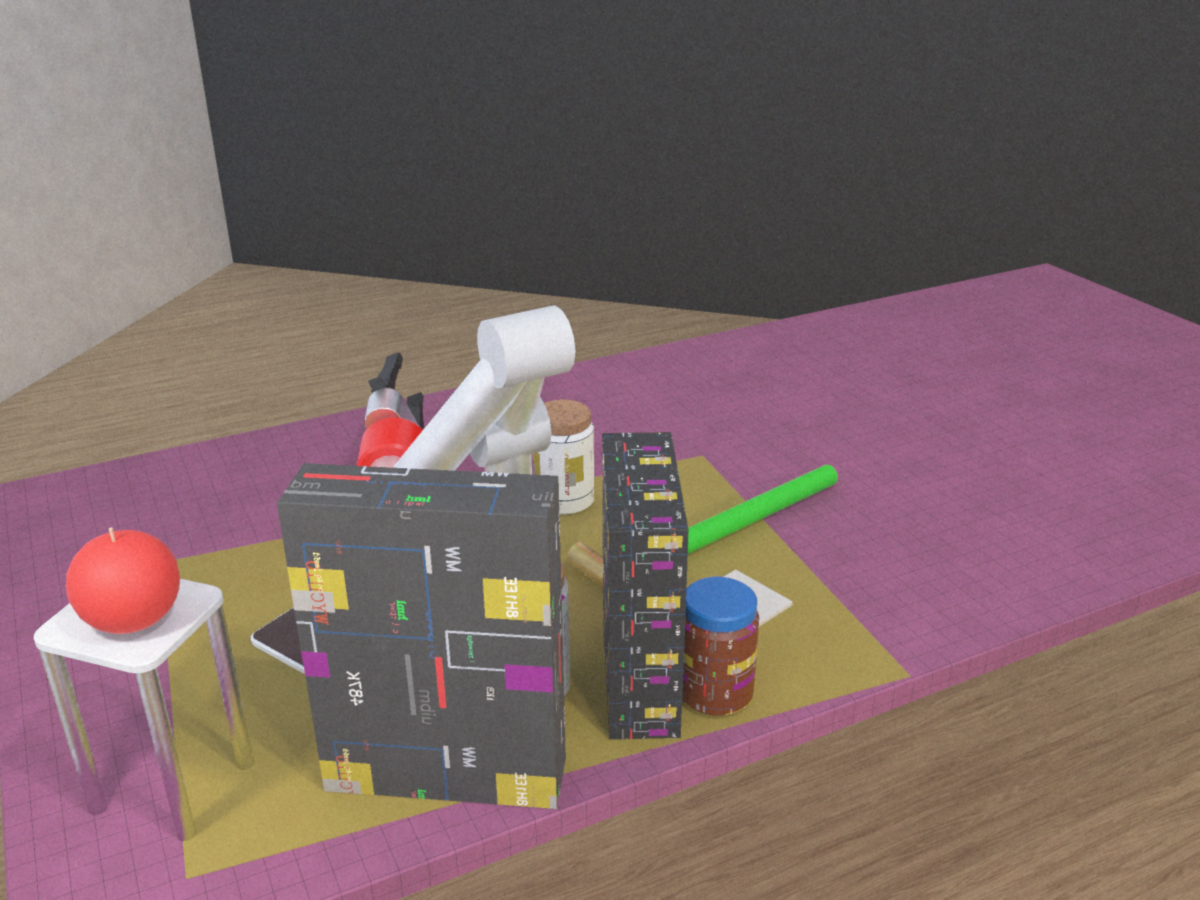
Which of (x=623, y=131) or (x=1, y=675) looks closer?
(x=1, y=675)

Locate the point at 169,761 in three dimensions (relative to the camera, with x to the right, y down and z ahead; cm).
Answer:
(-31.5, 22.8, 84.2)

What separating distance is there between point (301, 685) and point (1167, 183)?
332.2cm

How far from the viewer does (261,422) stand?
3386 mm

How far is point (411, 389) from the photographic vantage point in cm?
357.5

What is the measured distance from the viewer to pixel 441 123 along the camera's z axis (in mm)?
4065

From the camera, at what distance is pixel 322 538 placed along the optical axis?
2.633 ft

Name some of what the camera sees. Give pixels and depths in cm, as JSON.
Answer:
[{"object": "box", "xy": [430, 630], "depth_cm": 83.2}]

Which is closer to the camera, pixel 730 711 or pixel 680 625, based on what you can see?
pixel 680 625

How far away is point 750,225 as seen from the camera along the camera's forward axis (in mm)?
3922

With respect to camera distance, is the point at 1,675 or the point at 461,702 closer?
the point at 461,702

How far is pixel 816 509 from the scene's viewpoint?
1295 mm

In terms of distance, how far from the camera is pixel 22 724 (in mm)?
995

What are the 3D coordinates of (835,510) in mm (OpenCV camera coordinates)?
(265, 68, 1293)

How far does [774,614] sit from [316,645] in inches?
18.34

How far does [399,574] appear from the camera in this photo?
811 millimetres

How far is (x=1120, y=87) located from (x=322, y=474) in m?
3.30

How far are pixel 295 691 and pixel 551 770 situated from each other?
0.909ft
